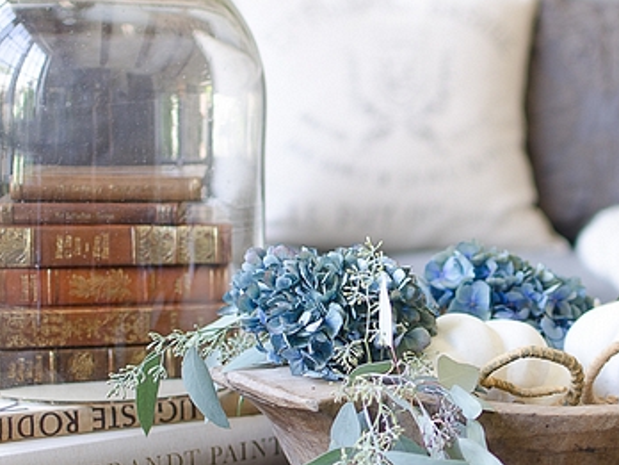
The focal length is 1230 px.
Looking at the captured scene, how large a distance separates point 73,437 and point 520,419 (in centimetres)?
30

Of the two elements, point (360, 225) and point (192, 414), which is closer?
point (192, 414)

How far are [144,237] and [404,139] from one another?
3.76ft

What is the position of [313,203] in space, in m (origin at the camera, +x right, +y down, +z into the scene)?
(0.01, -0.04, 1.88)

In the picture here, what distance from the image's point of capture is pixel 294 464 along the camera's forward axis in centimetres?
66

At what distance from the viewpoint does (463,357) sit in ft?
2.07

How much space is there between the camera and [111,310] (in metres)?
0.79

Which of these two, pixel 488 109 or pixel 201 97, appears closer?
pixel 201 97

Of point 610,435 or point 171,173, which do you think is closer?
point 610,435

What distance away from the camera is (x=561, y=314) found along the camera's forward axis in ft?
2.49

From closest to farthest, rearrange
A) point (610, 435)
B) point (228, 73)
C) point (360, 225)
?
point (610, 435) < point (228, 73) < point (360, 225)

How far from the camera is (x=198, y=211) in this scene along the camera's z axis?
0.84 m

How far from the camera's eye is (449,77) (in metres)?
1.95

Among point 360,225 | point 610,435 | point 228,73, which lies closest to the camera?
point 610,435

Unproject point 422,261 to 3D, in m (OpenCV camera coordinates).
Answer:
(0.17, 0.04, 1.82)

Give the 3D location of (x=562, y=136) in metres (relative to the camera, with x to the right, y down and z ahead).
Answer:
(0.42, -0.16, 2.02)

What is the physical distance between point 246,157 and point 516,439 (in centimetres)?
42

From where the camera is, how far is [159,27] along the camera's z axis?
0.88m

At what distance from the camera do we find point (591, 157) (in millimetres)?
2002

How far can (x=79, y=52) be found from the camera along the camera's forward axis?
864 millimetres

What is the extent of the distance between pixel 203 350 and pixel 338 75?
1290 millimetres

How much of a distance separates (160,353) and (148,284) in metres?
0.14

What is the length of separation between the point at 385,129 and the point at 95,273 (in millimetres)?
1164
